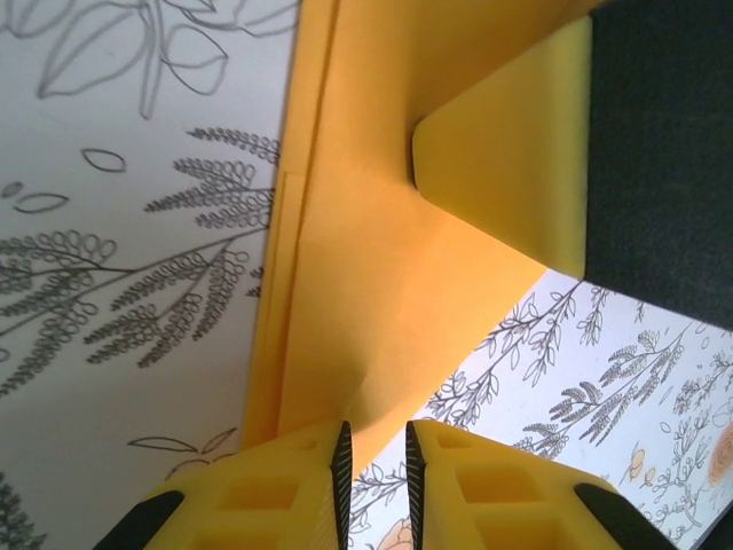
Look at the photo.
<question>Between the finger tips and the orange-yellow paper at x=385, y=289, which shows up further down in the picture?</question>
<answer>The finger tips.</answer>
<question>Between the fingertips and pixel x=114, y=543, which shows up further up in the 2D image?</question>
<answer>The fingertips.</answer>
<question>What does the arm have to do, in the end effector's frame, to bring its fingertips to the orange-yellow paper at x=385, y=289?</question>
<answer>Right by 0.1 cm, then up by 2.7 cm, then forward by 1.6 cm.</answer>
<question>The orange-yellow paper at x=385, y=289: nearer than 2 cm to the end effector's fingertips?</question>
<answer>Nope.</answer>
